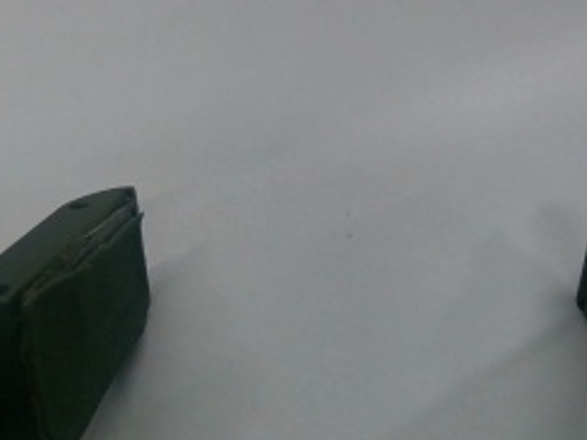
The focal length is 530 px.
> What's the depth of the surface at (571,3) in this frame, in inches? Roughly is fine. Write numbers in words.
Six inches
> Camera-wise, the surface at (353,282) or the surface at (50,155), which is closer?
The surface at (353,282)
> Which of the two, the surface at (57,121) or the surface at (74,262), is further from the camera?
The surface at (57,121)
